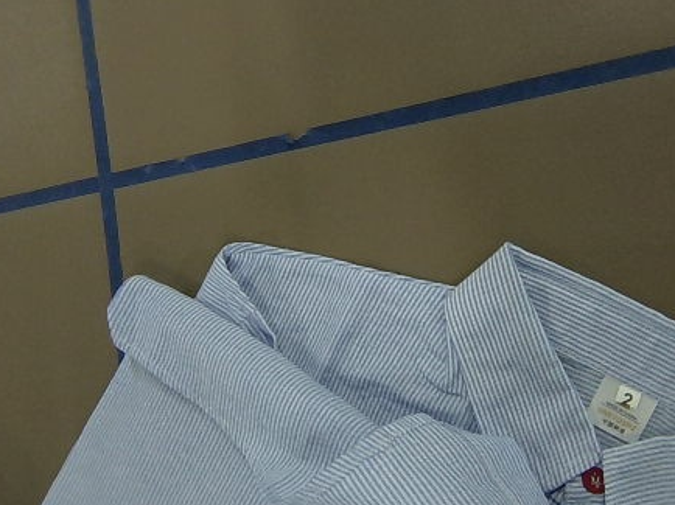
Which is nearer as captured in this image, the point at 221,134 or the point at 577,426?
the point at 577,426

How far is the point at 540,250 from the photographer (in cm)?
34.3

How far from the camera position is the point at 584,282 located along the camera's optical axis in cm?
33.1

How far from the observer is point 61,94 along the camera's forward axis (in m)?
0.45

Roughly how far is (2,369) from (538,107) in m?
0.36

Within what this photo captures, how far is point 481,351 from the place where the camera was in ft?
1.11

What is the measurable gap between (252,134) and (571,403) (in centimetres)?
21.8

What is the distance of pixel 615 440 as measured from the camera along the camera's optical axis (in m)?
0.32

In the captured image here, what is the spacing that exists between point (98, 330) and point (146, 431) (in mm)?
70

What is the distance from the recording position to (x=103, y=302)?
0.44 meters

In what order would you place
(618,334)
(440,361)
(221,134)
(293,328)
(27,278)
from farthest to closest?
(27,278) → (221,134) → (293,328) → (440,361) → (618,334)

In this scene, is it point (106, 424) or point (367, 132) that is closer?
point (367, 132)

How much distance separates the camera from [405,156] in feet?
1.20

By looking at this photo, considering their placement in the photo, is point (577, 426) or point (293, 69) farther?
point (293, 69)

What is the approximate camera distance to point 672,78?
321 mm

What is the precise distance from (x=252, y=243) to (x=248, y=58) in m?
0.10

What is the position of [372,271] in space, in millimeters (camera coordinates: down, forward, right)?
(9, 364, 18)

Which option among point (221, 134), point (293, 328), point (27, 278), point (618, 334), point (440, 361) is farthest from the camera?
point (27, 278)

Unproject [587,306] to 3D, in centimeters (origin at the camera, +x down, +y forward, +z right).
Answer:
(2.5, 32.9, 11.6)

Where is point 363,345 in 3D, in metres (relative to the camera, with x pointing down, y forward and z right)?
(0.047, 0.364, 0.013)

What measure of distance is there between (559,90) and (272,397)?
8.19 inches

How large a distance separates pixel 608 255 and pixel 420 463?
0.13m

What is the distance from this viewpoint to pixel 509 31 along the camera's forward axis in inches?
13.69
